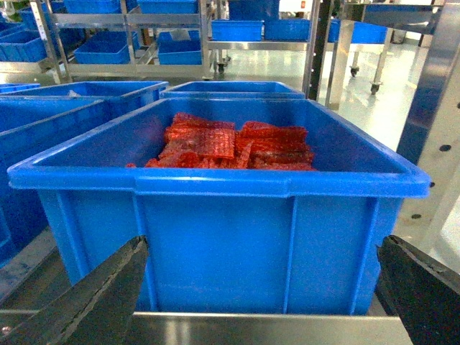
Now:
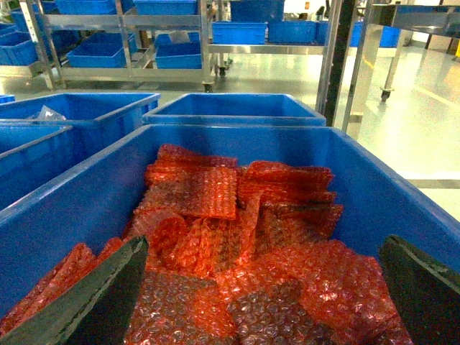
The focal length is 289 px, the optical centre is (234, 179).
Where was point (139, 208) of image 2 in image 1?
[162, 154]
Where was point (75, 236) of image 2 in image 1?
[125, 158]
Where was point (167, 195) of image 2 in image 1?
[182, 146]
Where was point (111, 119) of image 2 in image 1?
[132, 97]
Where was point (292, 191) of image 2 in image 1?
[276, 143]
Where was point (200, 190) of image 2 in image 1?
[206, 142]
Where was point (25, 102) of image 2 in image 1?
[51, 88]
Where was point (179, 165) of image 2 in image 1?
[190, 127]
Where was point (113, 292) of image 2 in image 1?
on the gripper
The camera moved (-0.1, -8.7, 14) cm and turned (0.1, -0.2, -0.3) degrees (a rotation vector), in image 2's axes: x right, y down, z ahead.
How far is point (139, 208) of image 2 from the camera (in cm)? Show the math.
Same point in image 1: (162, 154)
Lens distortion: small
Corrected for the turn = (162, 154) rotated by (-0.1, 0.2, 0.3) degrees = (163, 154)
Parallax in y = 154 − 208 = -54 px
Pixels from centre = 154 − 179 = -25 px
Depth = (focal length × move down − pixels from centre × move ahead) / parallax = (289 × (-8.7) − (-25) × 14) / (-54) = (-2514.3 − (-350)) / (-54) = -2164.3 / (-54) = 40.1 cm
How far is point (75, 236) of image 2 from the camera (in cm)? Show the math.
Same point in image 1: (125, 158)
Lens distortion: small
Corrected for the turn = (125, 158) rotated by (-0.1, 0.2, 0.3) degrees = (126, 158)
Parallax in y = 158 − 236 = -78 px
Pixels from centre = 158 − 179 = -21 px
Depth = (focal length × move down − pixels from centre × move ahead) / parallax = (289 × (-8.7) − (-21) × 14) / (-78) = (-2514.3 − (-294)) / (-78) = -2220.3 / (-78) = 28.5 cm
